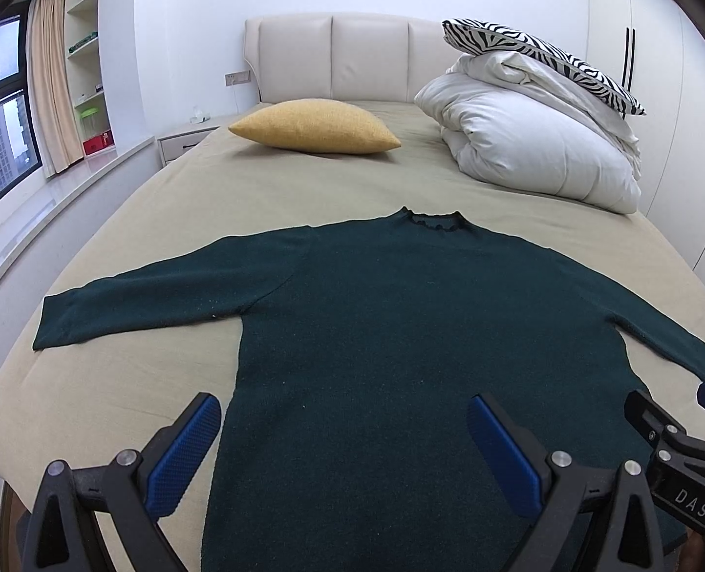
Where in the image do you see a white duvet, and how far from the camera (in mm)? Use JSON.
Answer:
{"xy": [533, 150], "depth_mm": 479}

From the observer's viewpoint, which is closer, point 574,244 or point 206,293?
point 206,293

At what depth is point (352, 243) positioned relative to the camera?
0.371m

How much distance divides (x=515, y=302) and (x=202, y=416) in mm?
320

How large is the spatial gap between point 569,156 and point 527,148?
0.113 m

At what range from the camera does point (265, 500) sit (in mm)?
150

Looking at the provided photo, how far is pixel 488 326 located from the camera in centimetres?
27.5

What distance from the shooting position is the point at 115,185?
103.9 centimetres

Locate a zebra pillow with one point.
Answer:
(543, 59)

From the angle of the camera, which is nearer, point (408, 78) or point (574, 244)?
point (574, 244)

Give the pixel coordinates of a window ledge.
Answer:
(39,198)

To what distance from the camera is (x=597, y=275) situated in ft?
1.154

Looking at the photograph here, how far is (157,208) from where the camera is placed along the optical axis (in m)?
0.452

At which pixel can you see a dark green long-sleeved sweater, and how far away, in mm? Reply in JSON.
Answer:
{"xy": [391, 340], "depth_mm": 260}

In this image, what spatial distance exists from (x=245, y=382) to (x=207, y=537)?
0.126 metres

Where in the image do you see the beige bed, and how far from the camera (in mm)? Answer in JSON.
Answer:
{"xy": [254, 198], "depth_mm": 463}

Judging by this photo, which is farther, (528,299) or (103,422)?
(528,299)

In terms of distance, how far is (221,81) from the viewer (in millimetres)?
1374

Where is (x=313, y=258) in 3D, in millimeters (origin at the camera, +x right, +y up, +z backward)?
(-45, 32, -342)

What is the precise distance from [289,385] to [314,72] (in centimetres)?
167.5

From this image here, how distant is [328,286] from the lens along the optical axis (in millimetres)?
309

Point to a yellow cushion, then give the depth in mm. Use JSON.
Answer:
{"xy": [315, 128], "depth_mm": 592}

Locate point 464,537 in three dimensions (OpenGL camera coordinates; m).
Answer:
(0.076, -0.163, -0.133)
